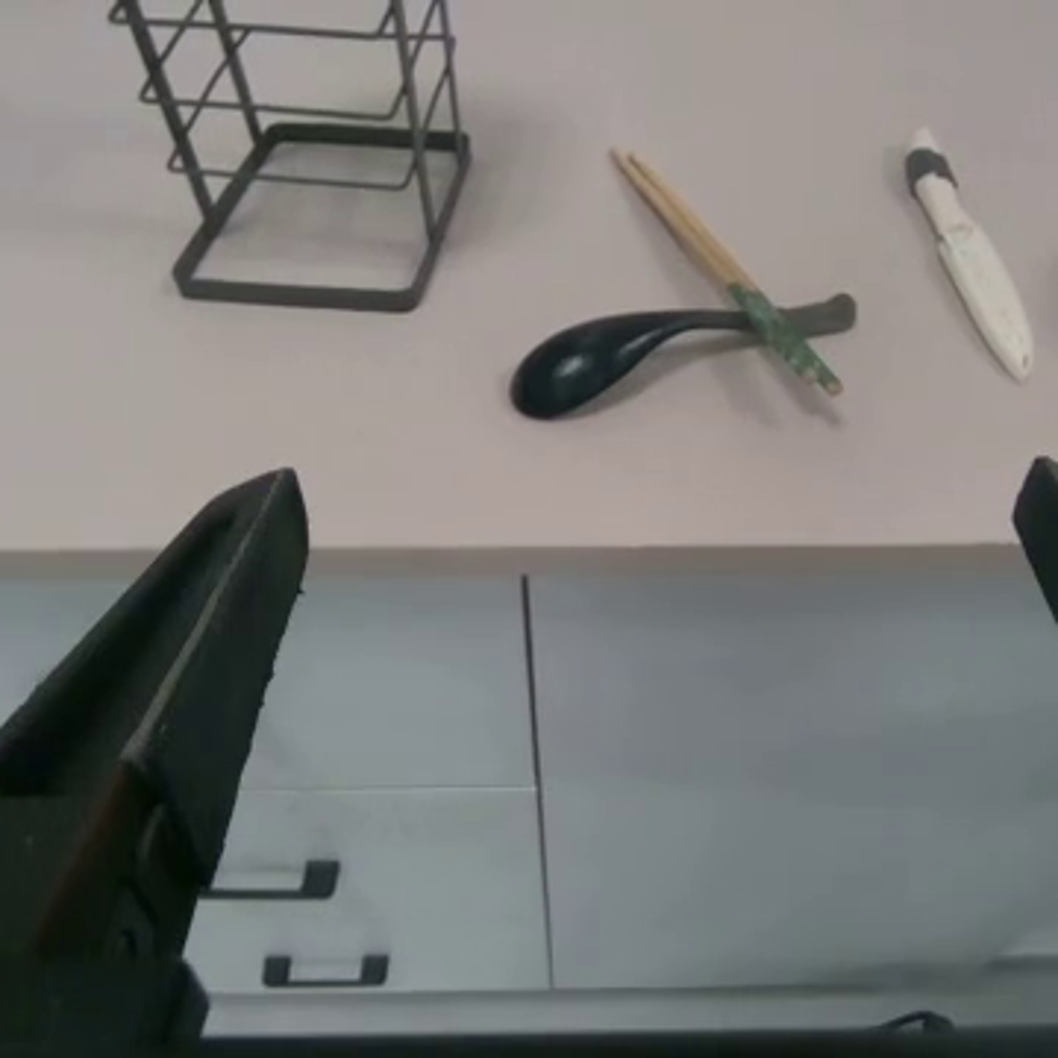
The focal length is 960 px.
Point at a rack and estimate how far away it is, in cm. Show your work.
Pixel: (268, 121)
Opposite edges: (171, 155), (468, 155)
Apparent size = 468 - 171 = 297 px
Physical size ≈ 15.5 cm
Distance from the camera = focal length * physical size / apparent size = 960 * 15.5 / 297 = 50.1 cm
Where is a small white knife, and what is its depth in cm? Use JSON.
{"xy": [968, 254], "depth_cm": 47.4}
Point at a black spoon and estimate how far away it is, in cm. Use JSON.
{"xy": [595, 351], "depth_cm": 39.5}
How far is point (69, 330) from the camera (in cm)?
44.4
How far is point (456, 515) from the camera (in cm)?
37.1
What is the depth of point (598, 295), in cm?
46.2
